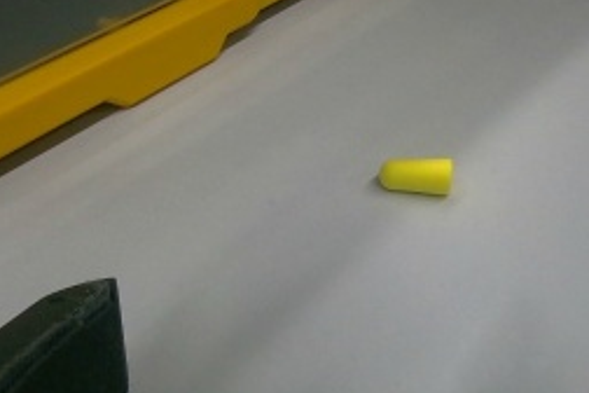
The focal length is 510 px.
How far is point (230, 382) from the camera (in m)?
0.141
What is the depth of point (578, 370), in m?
0.142
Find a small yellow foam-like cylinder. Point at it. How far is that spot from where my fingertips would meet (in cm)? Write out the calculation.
Where the fingertips would meet: pixel (365, 298), depth: about 11.4 cm
Small yellow foam-like cylinder: pixel (410, 176), depth: about 17.5 cm
Ahead = object depth - fingertip depth = 17.5 - 11.4 = 6.1 cm
Right of the fingertips: about 2.1 cm
Down from the fingertips: about -3.8 cm
Distance = sqrt(ahead^2 + right^2 + down^2) = sqrt(6.1^2 + 2.1^2 + (-3.8)^2) = 7.5 cm
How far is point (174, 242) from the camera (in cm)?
17.1
